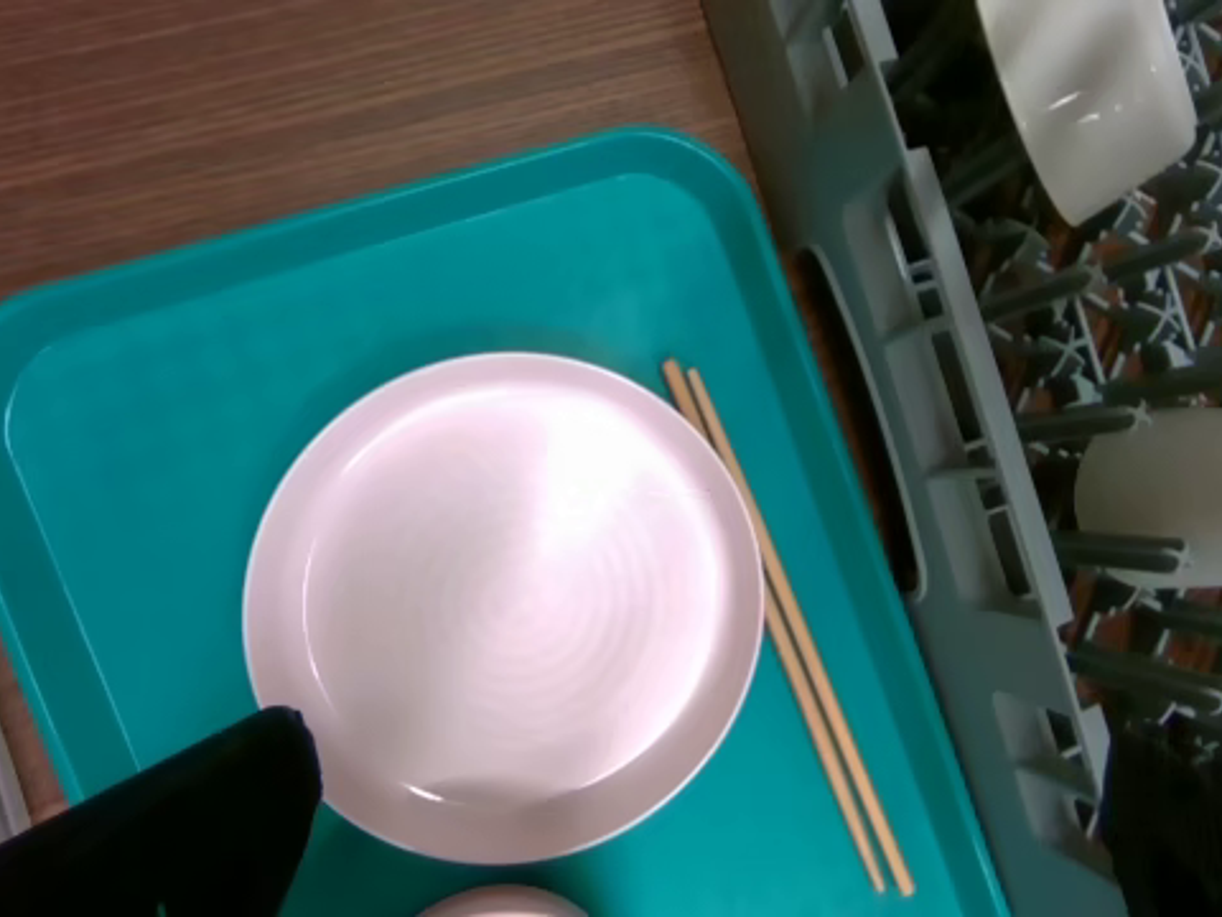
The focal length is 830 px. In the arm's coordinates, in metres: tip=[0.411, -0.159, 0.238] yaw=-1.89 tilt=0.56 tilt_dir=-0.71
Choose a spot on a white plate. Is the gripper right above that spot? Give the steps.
White plate: at (502, 622)
Spot straight below the gripper: (568, 582)
Error right in the picture ≈ -0.025 m
Error up in the picture ≈ -0.014 m
Picture right, in the arm's axes = (cos(yaw), sin(yaw)) = (cos(-1.89), sin(-1.89)) = (-0.314, -0.949)
Picture up, in the arm's axes = (-sin(yaw), cos(yaw)) = (0.949, -0.314)
Move = error right × picture right + error up × picture up = -0.025 × (-0.314, -0.949) + (-0.014) × (0.949, -0.314) = (-0.005, 0.028) m
Goal = tip + move = (0.411, -0.159) + (-0.005, 0.028) = (0.406, -0.131) m
Length of the move = √((-0.005)² + 0.028²) = 0.028 m
Lined up (within 0.02 m)? 0.028 ≥ 0.02, so no
